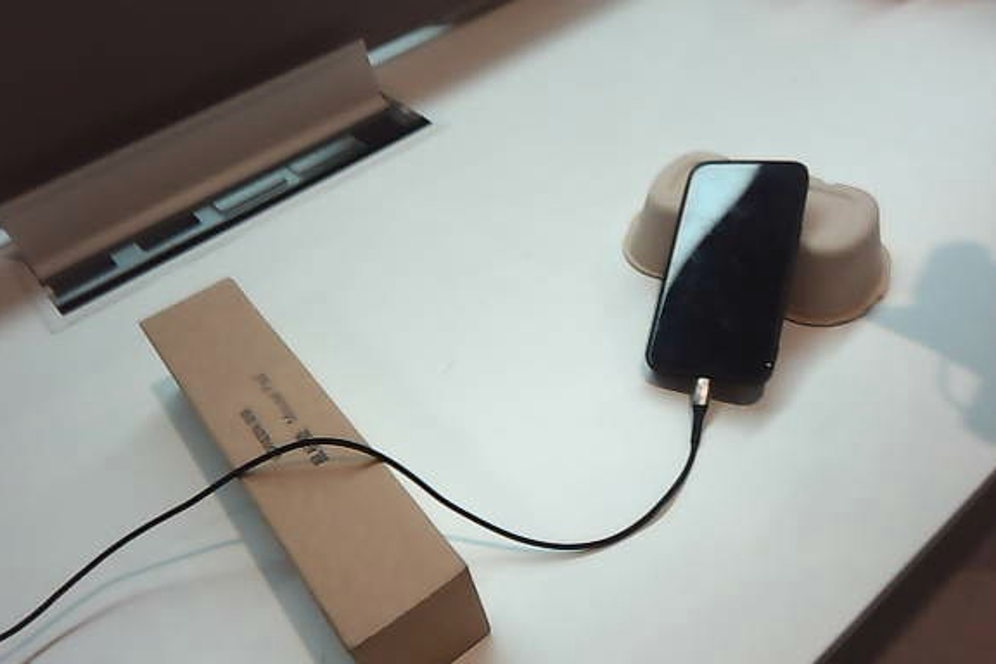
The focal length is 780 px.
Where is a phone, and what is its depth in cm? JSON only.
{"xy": [737, 236], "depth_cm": 52.7}
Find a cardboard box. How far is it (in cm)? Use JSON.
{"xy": [391, 585], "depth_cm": 37.2}
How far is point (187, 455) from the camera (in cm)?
52.6
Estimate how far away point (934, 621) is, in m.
1.224
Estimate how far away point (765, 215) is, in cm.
52.7
